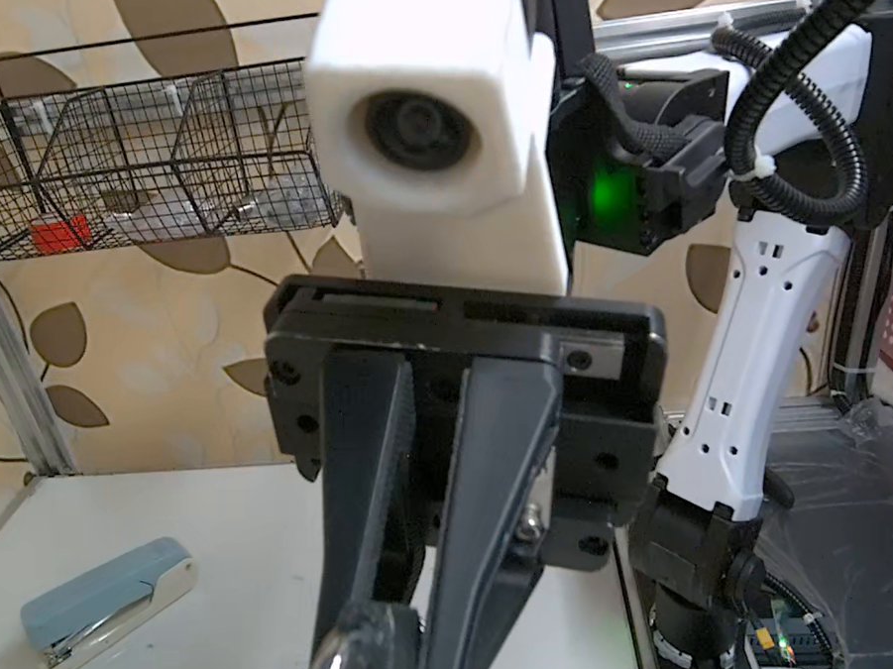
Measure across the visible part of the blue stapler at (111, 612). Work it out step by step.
True size ≈ 6.8 cm
Edge pixels: (85, 573), (126, 635)
Size in pixels = √((126 - 85)² + (635 - 573)²) = 74 px
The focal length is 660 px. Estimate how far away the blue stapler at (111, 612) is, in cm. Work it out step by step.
Distance from the camera = focal length · true size / size in pixels = 660 · 6.8 / 74 = 60.6 cm
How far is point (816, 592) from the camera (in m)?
0.57
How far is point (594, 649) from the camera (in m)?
0.56
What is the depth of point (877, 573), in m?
0.57
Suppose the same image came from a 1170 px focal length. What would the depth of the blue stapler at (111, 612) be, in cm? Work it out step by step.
Distance from the camera = focal length · true size / size in pixels = 1170 · 6.8 / 74 = 107.5 cm
